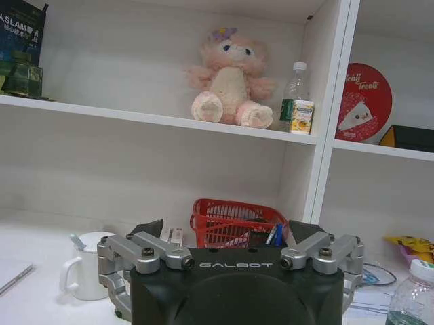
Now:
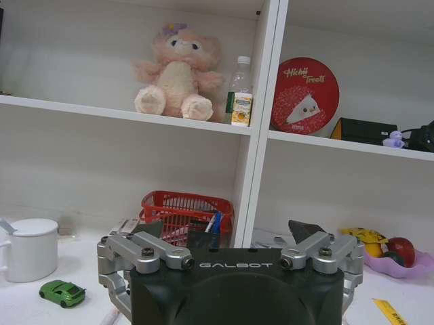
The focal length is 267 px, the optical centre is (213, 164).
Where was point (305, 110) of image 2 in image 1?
[357, 117]
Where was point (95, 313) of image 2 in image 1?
out of view
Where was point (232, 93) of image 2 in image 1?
[289, 100]
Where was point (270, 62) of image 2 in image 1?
[338, 69]
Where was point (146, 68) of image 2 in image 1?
[198, 73]
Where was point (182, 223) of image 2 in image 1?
[236, 233]
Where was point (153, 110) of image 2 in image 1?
[213, 118]
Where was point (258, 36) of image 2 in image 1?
[312, 42]
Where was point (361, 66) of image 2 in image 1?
[410, 72]
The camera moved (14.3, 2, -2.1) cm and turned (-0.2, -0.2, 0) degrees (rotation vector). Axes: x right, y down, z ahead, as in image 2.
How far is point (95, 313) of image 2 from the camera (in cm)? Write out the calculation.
Match in image 1: out of view, so can't triangulate
Estimated depth ≈ 44.1 cm
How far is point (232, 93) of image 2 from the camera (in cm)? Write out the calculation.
Match in image 1: (289, 100)
Lens distortion: small
Corrected for the turn = (289, 100) rotated by (0.2, 0.2, 0) degrees = (290, 99)
Disparity in x = 290 − 232 = 58 px
Pixels from centre = 290 − 213 = 77 px
Depth = (focal length × move right − pixels from centre × move ahead) ÷ disparity = (267 × 14.3 − 77 × (-2.1)) ÷ 58 = (3818.1 − (-161.7)) ÷ 58 = 3979.8 ÷ 58 = 68.6 cm
